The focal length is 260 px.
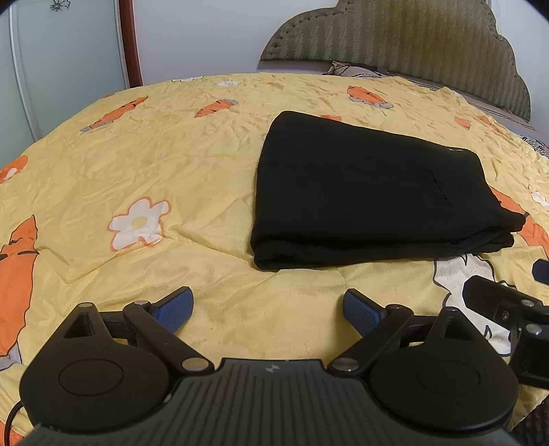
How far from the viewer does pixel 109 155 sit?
0.288 meters

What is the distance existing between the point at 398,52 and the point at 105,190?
4.868 feet

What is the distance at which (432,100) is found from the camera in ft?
1.863

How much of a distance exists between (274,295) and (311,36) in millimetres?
1356

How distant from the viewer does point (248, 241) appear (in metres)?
0.176

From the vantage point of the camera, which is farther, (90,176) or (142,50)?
(142,50)

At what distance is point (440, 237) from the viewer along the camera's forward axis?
161 millimetres

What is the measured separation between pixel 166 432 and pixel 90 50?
1.401 m

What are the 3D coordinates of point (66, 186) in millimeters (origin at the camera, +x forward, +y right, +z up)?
(239, -258, 56)

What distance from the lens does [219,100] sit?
440mm

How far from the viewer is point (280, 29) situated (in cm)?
99.9

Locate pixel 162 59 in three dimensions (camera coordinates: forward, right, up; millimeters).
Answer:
(1117, -629, 982)

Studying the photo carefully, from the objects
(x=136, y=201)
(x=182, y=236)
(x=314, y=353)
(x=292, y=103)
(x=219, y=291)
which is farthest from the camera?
(x=292, y=103)

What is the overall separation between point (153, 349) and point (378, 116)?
1.486 ft

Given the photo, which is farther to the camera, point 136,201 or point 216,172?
point 216,172

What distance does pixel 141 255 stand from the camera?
16.6cm

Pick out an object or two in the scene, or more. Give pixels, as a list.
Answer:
- pants (371, 191)

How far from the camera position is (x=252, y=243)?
0.165 meters
